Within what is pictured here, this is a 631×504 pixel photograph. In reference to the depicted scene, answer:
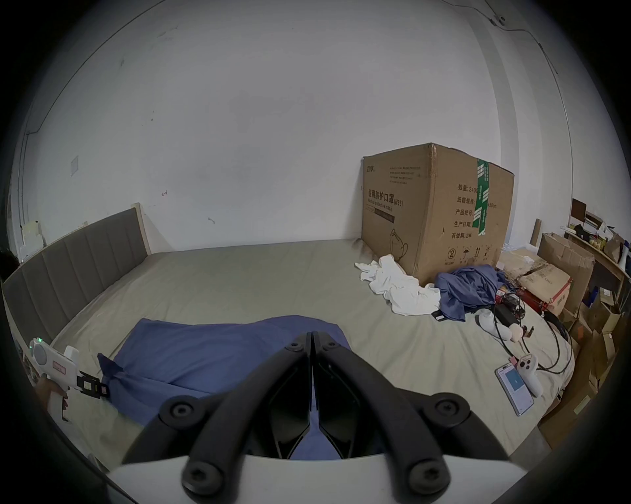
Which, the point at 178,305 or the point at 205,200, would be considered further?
the point at 205,200

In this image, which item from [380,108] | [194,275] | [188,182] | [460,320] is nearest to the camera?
[460,320]

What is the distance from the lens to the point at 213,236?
1.048 meters

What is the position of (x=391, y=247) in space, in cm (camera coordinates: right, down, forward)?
(31.6, -2.2, 74.0)

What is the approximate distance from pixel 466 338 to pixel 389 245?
48.8 cm

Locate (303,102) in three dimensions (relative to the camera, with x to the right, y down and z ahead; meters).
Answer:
(-0.064, -0.823, 0.807)

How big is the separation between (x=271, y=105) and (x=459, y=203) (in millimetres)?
1009

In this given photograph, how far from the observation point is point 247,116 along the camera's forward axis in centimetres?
80.7

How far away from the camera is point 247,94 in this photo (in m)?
0.751

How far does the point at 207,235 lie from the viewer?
1.041 m

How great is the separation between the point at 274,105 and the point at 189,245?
3.273 feet

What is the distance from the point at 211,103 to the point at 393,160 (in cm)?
104.0

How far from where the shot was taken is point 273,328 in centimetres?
41.6

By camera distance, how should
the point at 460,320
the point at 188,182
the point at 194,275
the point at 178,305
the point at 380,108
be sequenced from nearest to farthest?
1. the point at 460,320
2. the point at 178,305
3. the point at 194,275
4. the point at 380,108
5. the point at 188,182

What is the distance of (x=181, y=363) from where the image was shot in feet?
1.036

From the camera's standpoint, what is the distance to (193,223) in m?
1.000

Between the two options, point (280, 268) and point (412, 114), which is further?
point (412, 114)

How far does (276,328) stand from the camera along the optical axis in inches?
16.44

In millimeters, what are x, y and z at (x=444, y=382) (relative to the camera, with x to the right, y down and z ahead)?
(269, 271, 266)

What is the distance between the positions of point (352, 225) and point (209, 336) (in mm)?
952

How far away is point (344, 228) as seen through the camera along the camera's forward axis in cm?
111.9

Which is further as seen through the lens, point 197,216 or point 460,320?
point 197,216

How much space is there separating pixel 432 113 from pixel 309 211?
1086 mm
